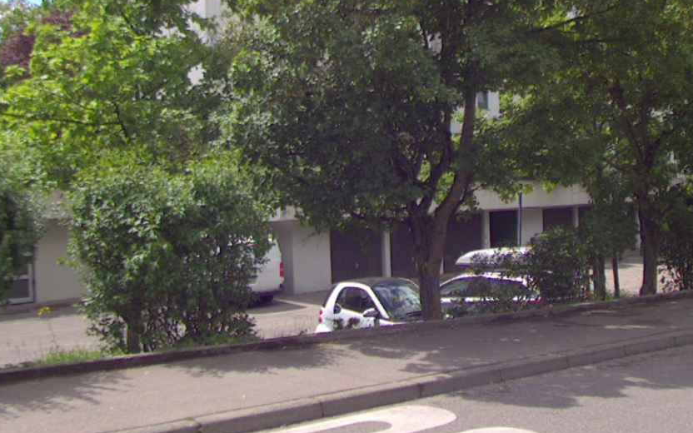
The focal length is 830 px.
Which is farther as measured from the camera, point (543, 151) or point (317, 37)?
point (543, 151)

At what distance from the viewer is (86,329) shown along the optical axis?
28.0 feet

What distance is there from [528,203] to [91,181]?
85.1ft

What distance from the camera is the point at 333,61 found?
28.9 feet

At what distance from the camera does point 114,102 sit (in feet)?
35.3

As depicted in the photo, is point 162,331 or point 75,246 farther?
point 75,246

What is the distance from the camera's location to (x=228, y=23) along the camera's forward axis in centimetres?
965

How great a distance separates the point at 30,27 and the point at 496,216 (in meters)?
24.2

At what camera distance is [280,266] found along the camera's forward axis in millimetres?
23607

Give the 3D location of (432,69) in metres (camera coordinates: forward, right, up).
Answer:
(9.39, 0.98, 1.61)

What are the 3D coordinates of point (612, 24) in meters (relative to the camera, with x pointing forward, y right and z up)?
(11.08, 3.57, 2.48)

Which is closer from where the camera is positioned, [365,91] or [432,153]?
[365,91]

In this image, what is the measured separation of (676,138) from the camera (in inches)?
606

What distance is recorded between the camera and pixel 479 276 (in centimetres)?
1144

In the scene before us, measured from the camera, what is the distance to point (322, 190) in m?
9.88

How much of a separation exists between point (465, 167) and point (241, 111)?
3.10 meters

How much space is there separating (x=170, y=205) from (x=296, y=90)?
221cm

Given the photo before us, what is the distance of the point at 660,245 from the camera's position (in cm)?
1485

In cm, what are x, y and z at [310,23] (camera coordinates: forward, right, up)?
(800, -35, 180)

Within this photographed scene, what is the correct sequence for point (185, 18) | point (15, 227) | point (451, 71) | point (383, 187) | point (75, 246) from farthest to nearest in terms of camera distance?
point (185, 18)
point (451, 71)
point (383, 187)
point (75, 246)
point (15, 227)

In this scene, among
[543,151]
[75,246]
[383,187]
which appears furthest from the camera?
[543,151]

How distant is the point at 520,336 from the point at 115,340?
165 inches

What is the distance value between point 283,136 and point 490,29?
2.56 m
